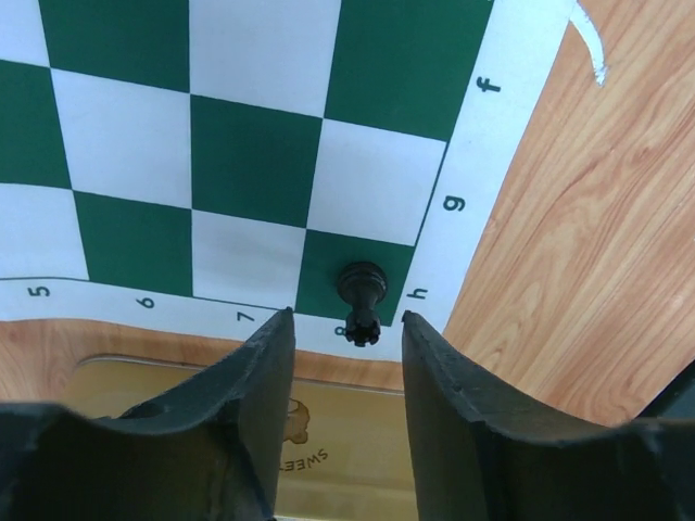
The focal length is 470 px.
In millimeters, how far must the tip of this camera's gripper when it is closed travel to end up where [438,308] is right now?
41

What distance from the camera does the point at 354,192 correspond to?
147mm

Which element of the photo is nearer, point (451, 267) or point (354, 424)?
point (451, 267)

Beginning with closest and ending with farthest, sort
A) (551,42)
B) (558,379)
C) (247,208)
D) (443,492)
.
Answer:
(443,492) < (551,42) < (247,208) < (558,379)

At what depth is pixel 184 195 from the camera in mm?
148

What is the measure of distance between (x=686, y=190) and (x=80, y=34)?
18.0cm

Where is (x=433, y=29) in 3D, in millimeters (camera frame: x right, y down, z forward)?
(22, -59, 119)

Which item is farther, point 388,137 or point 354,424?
point 354,424

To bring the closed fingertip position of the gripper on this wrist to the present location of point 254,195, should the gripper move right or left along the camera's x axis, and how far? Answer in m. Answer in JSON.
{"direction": "left", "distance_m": 0.029}

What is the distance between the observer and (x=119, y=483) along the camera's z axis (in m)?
0.041

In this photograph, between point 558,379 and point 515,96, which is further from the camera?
point 558,379

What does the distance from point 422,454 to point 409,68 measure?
9.6 centimetres

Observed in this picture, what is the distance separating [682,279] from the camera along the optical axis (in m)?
0.165

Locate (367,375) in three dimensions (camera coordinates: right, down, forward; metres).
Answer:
(0.008, 0.048, 0.197)

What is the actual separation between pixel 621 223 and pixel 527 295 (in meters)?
0.040

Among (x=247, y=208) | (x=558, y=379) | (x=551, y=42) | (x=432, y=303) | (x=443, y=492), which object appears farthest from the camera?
(x=558, y=379)

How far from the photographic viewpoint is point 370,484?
16.6cm

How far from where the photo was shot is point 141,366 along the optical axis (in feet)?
0.625

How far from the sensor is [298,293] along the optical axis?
0.170 metres

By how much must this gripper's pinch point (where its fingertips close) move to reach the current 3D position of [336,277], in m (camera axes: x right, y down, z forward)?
(-0.004, -0.013, 0.017)

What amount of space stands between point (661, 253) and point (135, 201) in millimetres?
176

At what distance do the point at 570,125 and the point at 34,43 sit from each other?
0.483 feet

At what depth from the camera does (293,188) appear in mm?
146

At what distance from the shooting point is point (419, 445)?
0.105m

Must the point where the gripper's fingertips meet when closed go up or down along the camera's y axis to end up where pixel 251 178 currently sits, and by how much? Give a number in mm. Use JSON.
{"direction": "up", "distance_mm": 44}

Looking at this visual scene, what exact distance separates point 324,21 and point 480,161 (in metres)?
0.059

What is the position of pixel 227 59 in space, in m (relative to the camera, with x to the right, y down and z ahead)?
(-0.032, -0.053, 0.124)
